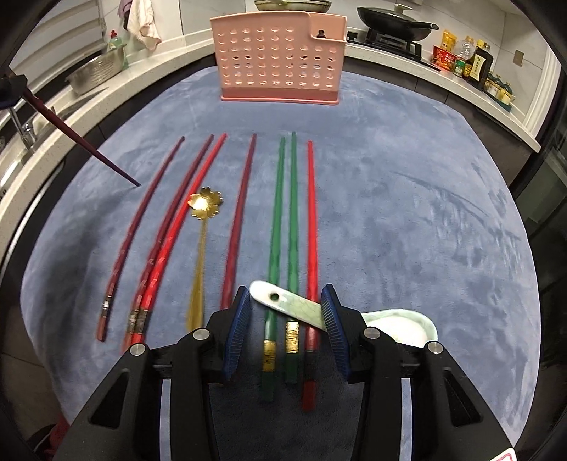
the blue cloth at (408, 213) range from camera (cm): 18
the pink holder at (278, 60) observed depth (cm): 23
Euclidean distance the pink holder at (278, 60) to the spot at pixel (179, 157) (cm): 19
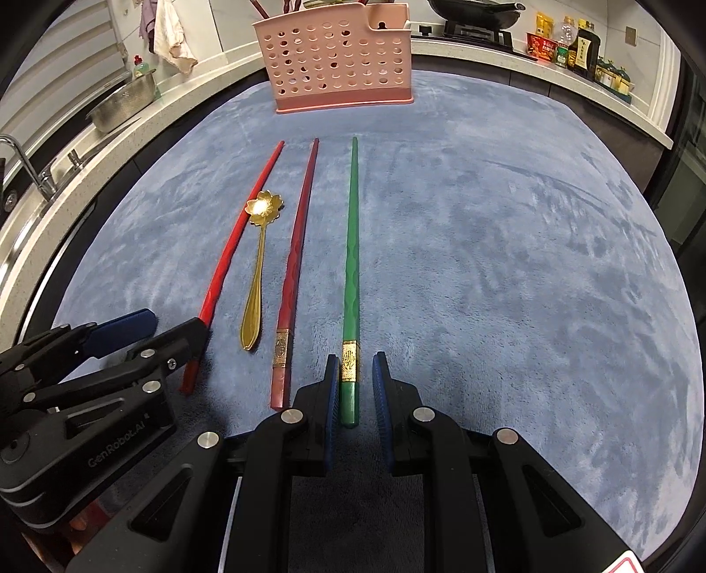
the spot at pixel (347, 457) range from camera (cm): 10
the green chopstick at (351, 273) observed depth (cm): 15
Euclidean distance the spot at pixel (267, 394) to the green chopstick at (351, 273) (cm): 8
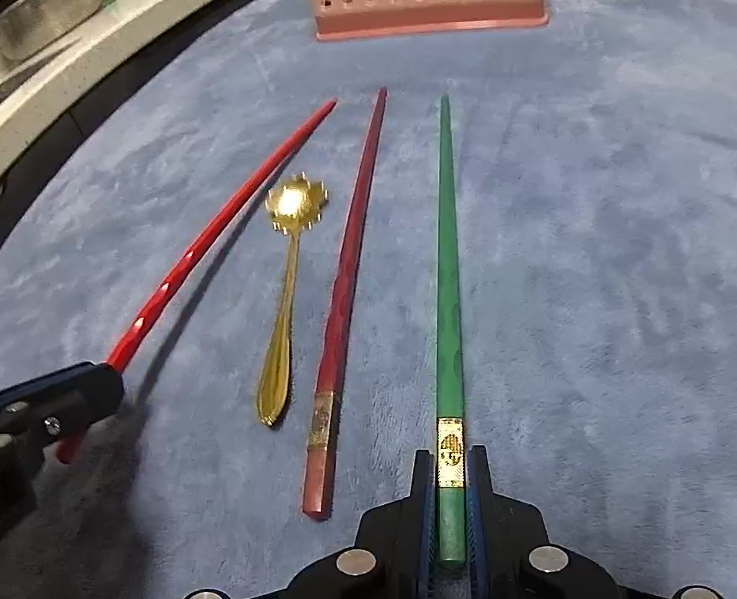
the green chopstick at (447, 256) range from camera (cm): 19
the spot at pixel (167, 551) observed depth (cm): 14
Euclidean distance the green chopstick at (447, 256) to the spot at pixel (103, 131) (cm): 37
